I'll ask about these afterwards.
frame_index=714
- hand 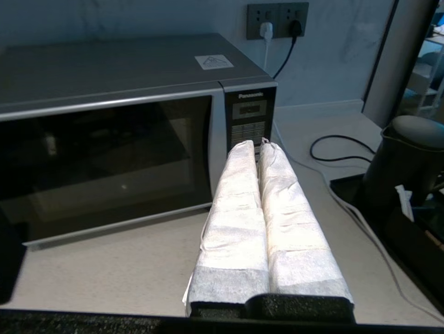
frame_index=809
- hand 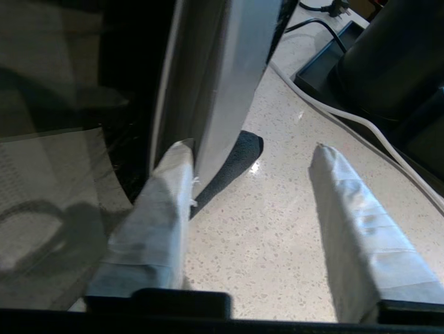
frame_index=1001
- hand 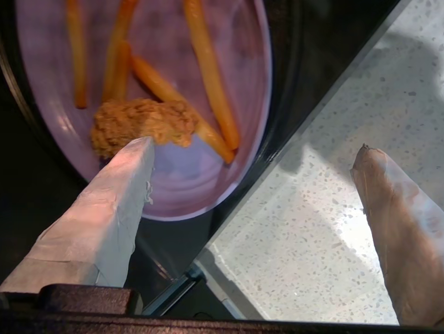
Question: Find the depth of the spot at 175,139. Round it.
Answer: 17 cm.

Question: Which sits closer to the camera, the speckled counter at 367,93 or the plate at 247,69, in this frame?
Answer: The plate.

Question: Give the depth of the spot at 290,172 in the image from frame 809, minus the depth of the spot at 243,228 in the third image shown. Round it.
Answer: 5 cm.

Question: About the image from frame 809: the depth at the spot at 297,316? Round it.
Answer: 26 cm.

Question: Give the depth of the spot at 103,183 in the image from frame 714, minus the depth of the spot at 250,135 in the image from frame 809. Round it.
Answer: 21 cm.

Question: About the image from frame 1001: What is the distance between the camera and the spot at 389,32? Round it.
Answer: 18 cm.

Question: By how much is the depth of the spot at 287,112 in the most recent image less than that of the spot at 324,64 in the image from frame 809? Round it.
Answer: 27 cm.

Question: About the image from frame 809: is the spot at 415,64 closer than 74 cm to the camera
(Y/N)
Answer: Y.

